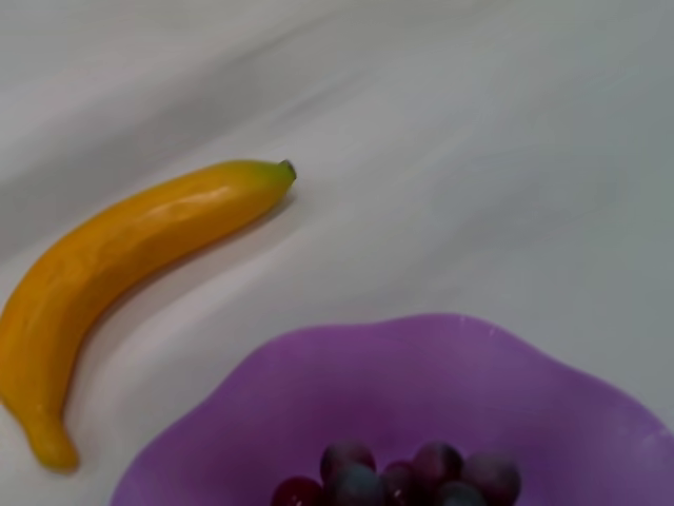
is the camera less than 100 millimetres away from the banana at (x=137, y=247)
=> No
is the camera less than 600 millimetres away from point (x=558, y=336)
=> Yes
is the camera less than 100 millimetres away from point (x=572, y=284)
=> No
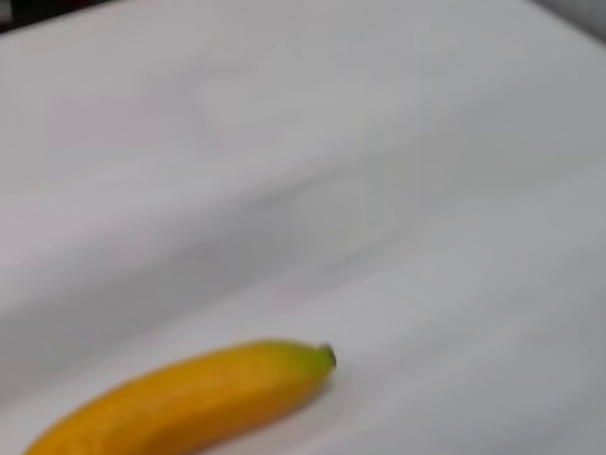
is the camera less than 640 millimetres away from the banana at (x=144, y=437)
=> Yes
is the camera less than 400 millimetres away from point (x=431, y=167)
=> No
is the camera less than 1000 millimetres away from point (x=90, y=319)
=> Yes
